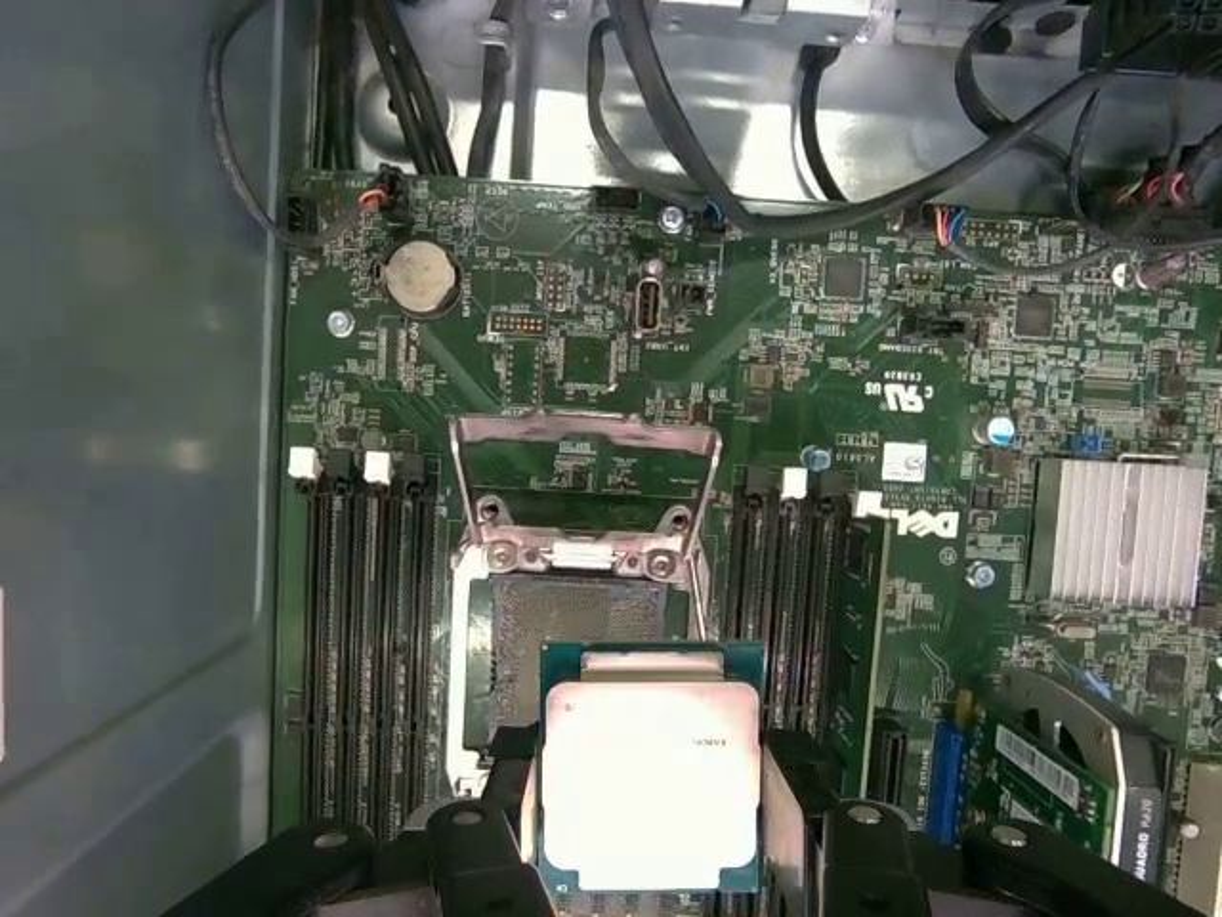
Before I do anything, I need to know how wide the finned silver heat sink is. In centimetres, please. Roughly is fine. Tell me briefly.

4 cm or so.

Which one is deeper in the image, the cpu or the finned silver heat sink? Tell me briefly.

That's the finned silver heat sink.

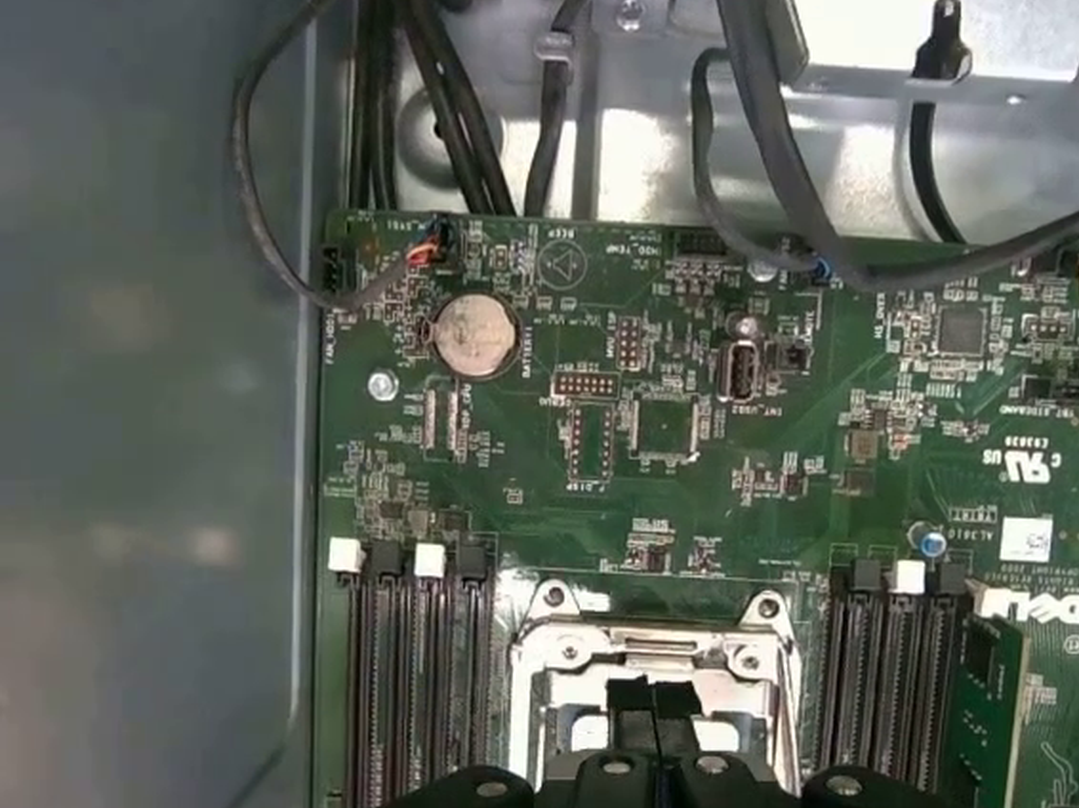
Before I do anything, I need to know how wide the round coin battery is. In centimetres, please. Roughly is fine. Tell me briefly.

2 cm or so.

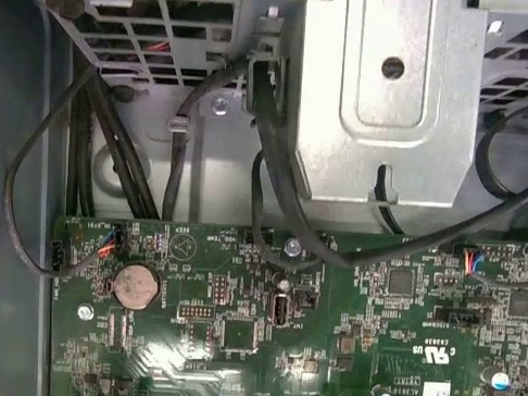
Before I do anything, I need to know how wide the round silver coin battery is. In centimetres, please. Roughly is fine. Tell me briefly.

2 cm or so.

